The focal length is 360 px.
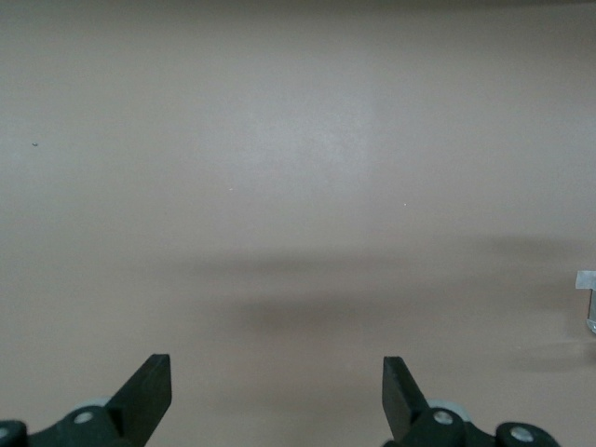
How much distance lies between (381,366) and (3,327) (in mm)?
629

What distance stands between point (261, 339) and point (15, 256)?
42.1cm

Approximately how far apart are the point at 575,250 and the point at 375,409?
0.42 meters

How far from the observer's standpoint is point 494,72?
55.0cm

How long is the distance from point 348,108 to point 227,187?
0.23 metres

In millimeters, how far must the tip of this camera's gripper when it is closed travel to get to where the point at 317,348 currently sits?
454

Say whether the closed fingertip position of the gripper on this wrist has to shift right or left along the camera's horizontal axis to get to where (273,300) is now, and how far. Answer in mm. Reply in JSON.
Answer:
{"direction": "left", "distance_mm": 34}

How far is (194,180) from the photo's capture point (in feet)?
1.86

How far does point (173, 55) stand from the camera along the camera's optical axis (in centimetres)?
54.7

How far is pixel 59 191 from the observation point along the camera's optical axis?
0.57 meters

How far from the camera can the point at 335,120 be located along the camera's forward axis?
0.56 m

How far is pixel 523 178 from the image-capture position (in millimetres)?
567

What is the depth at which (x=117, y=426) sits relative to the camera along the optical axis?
0.11 m

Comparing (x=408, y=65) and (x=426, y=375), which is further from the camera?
(x=426, y=375)

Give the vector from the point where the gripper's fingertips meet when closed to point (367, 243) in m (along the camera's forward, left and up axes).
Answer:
(0.413, -0.116, 0.037)

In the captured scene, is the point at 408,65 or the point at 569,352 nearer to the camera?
the point at 408,65

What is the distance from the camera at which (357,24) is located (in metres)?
0.54

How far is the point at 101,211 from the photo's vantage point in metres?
0.57

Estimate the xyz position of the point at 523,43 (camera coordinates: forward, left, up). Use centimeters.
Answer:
(54.6, -34.0, 28.1)

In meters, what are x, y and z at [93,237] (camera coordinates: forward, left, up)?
(0.576, 0.333, -0.015)

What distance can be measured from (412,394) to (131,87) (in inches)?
23.30

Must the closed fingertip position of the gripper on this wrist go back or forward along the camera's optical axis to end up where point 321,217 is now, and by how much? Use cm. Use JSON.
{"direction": "forward", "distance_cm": 40.9}

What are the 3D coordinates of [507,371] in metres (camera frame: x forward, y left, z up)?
(0.599, -0.347, -0.241)

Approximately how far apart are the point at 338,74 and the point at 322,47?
47 millimetres
